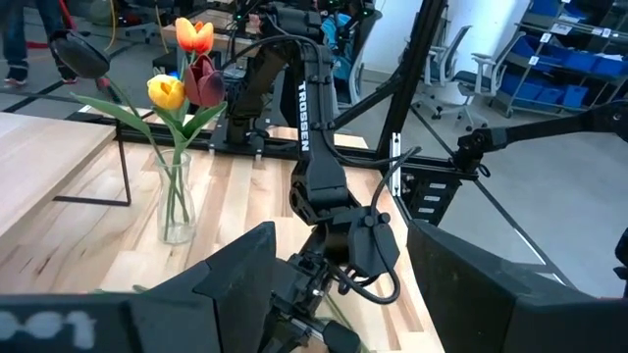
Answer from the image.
need to line up on the dark tulip at 83,58, how much each way
(Unit: mm) Roughly is fine.
Left 218mm, up 61mm
Say how far the tool tip is from the leaf at 105,107. (Unit: mm) Roughly is fine.
About 335mm
vertical offset, wrist-cam image, gripper line to the orange tulip at 194,35
(Unit: mm) Roughly is fine.
Up 91mm
Exercise: find the lateral displacement from the fingertips to the orange tulip at 194,35. (Unit: mm) Roughly is fine.
Left 171mm
What's the remaining forward stroke to the dark tulip at 83,58? (Unit: mm) Roughly is fine.
About 203mm
Suppose you drive the end effector forward by 200mm. Would you still come up short of the orange tulip at 194,35? (Y/N)
Y
